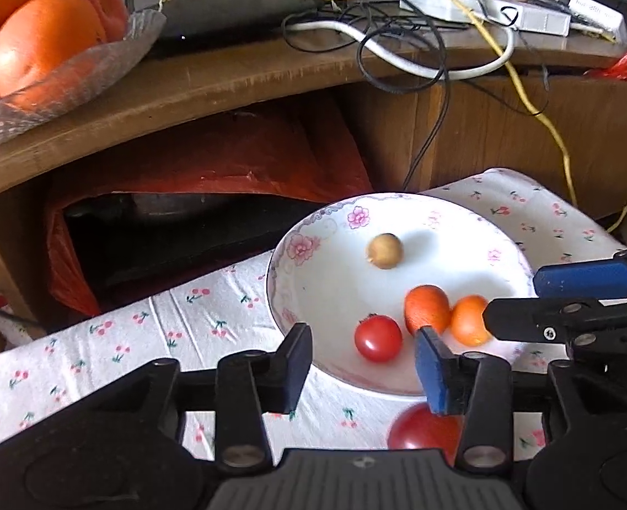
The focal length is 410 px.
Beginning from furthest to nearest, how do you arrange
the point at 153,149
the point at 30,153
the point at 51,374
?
1. the point at 153,149
2. the point at 51,374
3. the point at 30,153

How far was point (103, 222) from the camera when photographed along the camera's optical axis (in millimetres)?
349

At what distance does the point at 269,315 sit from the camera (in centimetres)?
28.4

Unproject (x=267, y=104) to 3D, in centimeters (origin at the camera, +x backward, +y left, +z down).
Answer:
(-41.2, 5.1, -15.7)

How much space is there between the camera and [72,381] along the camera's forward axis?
236 mm

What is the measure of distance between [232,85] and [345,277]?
0.523ft

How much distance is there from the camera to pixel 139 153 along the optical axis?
353 mm

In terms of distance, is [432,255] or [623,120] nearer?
[432,255]

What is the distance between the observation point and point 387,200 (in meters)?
0.329

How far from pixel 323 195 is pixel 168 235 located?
15.7 cm

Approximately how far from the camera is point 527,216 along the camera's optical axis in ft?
1.140

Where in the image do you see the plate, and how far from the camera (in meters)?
(476, 217), 0.303 meters

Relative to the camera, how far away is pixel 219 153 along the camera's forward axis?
0.360 meters

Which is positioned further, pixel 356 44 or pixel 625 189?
pixel 625 189

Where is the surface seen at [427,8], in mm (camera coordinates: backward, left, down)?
(-452, -141, -323)

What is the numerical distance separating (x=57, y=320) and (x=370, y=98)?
1.362 feet

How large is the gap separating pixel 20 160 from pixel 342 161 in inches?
13.62

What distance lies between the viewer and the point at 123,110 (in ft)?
0.756
